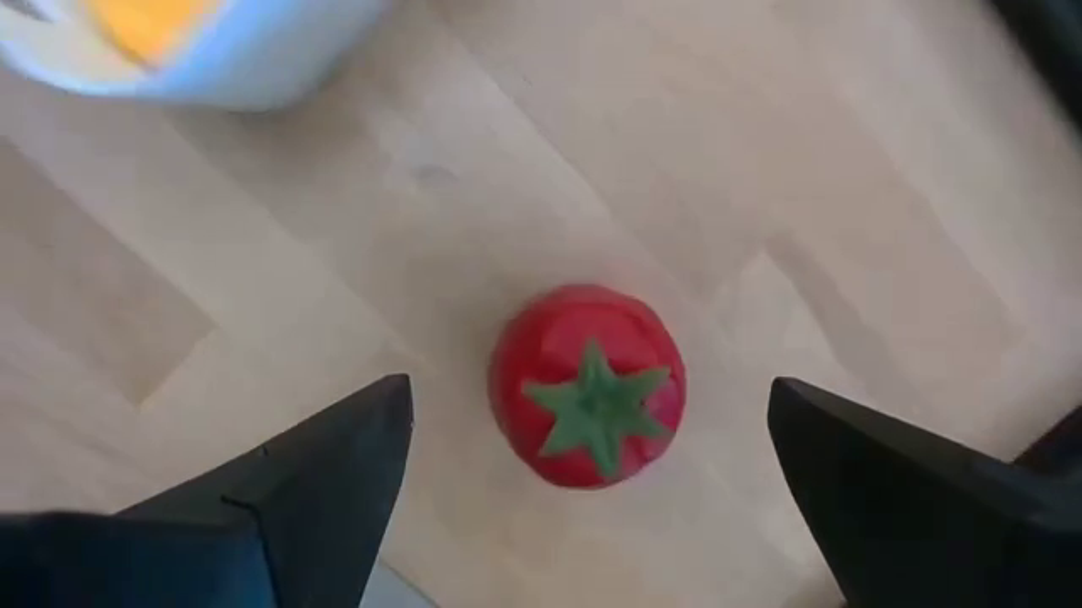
Query: How wide do my fingers need to spread to hold the red tomato?
Result: About 2.4 in.
Query: Work out how far the red tomato is from the camera's viewpoint.
Result: About 6.4 in.
